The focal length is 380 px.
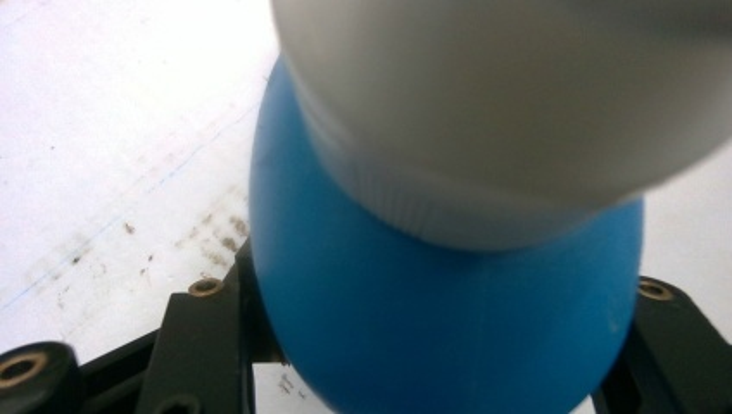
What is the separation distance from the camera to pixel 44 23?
10.40 inches

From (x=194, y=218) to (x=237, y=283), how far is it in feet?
0.503

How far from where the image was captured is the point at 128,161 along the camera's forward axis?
0.228 m

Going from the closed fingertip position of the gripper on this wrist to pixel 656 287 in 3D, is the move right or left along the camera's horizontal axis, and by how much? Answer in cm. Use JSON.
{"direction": "right", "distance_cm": 5.0}

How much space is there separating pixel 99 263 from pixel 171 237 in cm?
4.1

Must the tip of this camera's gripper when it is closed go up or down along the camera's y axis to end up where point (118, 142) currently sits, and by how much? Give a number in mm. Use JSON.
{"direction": "up", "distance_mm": 48}

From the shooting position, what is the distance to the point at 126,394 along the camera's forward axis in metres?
0.066

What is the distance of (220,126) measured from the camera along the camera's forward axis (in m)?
0.236

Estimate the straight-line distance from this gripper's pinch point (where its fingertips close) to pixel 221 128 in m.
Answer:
0.168

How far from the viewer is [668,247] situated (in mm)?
210

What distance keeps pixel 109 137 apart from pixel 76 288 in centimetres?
9.4

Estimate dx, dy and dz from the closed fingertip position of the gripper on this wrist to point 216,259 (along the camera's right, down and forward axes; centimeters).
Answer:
(-9.3, 2.2, 9.4)

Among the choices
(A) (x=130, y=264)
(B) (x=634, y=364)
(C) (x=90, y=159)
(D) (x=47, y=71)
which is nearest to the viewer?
(B) (x=634, y=364)

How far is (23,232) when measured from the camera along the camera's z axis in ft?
0.699

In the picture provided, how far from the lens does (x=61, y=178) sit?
22.4cm

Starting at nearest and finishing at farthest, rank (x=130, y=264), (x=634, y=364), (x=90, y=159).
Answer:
1. (x=634, y=364)
2. (x=130, y=264)
3. (x=90, y=159)

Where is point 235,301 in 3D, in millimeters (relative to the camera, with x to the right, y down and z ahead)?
(-26, 19, 75)

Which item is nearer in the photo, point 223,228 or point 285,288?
point 285,288

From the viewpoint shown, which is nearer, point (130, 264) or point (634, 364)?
point (634, 364)

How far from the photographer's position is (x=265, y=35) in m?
0.260

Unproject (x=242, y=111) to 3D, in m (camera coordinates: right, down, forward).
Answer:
(-0.079, -0.062, 0.239)

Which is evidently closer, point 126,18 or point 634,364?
point 634,364

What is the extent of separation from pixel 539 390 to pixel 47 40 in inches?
13.82

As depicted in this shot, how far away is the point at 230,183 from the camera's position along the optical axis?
0.730 feet

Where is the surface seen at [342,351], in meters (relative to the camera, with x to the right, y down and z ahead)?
(-0.004, 0.024, 0.061)

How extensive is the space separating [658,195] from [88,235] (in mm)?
333

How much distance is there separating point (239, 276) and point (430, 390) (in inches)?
1.86
